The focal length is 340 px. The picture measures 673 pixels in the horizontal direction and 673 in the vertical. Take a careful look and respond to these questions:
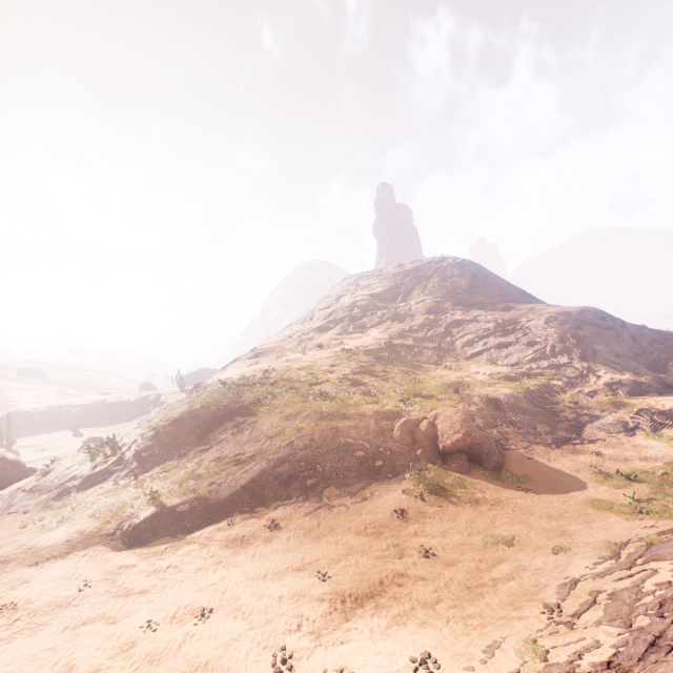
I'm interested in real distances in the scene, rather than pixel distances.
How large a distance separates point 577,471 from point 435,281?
38032 millimetres

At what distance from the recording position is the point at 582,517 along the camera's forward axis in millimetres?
13055

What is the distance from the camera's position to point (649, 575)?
7.88 metres

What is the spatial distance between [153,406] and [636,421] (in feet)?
219

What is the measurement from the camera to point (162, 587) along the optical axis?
1136 centimetres

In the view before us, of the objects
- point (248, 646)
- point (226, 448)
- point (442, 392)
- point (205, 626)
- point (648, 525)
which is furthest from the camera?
point (442, 392)

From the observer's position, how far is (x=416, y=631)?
27.7ft

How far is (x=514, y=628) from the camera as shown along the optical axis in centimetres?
770

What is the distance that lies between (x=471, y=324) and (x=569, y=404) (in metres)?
16.4

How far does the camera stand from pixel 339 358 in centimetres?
3081

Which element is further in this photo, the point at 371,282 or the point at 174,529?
the point at 371,282

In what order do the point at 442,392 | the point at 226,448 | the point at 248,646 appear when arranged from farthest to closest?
the point at 442,392, the point at 226,448, the point at 248,646

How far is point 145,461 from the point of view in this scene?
61.9 feet

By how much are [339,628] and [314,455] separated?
8945 millimetres

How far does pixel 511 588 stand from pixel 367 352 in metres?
24.9

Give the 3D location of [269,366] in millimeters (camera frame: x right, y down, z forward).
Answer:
(-5696, 2556, 28703)

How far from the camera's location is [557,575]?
31.1 feet

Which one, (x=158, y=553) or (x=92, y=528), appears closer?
(x=158, y=553)

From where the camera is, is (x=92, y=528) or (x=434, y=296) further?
(x=434, y=296)

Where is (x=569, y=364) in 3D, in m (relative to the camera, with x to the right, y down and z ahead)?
(21.01, 2.51, 30.36)

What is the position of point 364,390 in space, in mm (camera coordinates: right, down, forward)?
(2077, 4036, 25078)

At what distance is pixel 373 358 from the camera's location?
1280 inches

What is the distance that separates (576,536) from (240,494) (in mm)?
13715
